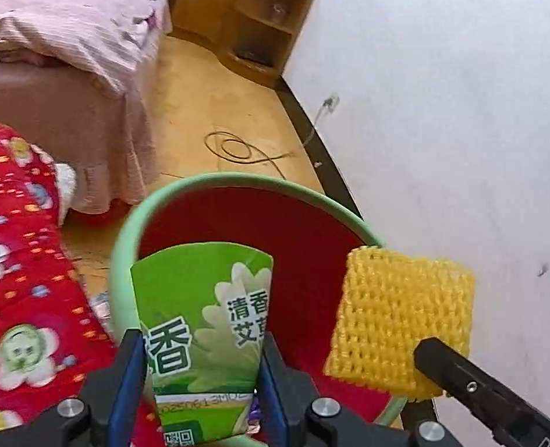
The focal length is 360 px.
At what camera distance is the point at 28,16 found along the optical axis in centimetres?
54.5

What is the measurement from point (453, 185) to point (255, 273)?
1019 millimetres

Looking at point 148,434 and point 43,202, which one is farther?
point 43,202

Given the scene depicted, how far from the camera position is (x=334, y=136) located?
63.95 inches

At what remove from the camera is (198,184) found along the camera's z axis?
280mm

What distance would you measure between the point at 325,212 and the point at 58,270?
23.7 cm

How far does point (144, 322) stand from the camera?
0.10 metres

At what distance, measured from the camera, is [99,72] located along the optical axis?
0.62 m

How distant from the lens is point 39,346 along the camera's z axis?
15.1 cm

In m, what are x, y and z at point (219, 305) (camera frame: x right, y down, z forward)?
(-0.016, 0.024, 0.102)

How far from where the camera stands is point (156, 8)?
4.591 feet

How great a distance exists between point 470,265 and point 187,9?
272.8cm

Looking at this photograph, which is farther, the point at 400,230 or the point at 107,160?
the point at 400,230

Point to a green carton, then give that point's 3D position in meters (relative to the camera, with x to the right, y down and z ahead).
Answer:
(202,324), at (-0.021, 0.029, 0.100)

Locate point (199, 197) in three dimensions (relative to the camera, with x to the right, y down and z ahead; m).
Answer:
(-0.061, -0.022, 0.286)

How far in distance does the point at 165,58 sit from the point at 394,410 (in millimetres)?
2458

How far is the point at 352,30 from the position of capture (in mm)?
1577

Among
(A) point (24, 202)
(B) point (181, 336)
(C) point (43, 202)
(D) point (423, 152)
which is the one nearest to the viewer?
(B) point (181, 336)
